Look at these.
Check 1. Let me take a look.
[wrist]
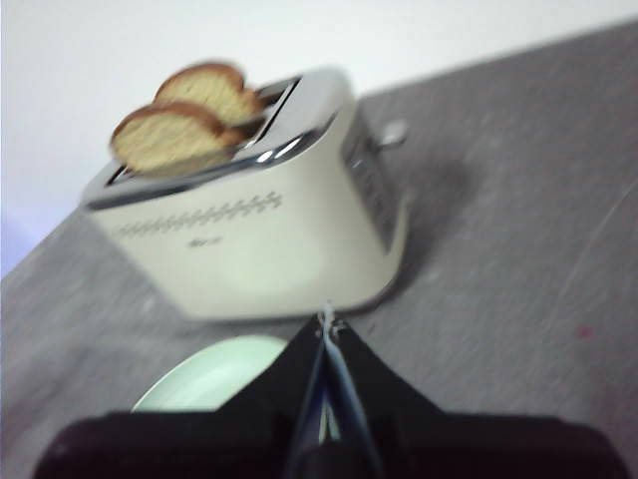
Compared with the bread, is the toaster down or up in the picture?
down
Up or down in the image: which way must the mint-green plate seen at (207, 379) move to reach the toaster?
up
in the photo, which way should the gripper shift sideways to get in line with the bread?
left
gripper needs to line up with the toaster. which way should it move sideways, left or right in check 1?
left
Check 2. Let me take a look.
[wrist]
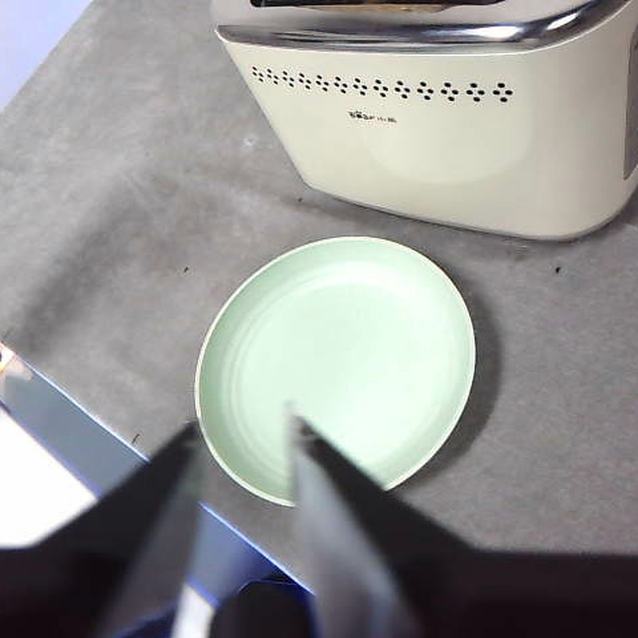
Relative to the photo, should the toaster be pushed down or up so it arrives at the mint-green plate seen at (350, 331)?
down
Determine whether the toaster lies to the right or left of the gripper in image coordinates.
right
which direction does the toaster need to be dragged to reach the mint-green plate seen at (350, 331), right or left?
left
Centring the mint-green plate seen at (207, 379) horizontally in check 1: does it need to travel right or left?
right
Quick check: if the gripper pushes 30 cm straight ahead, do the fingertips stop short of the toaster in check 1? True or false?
false
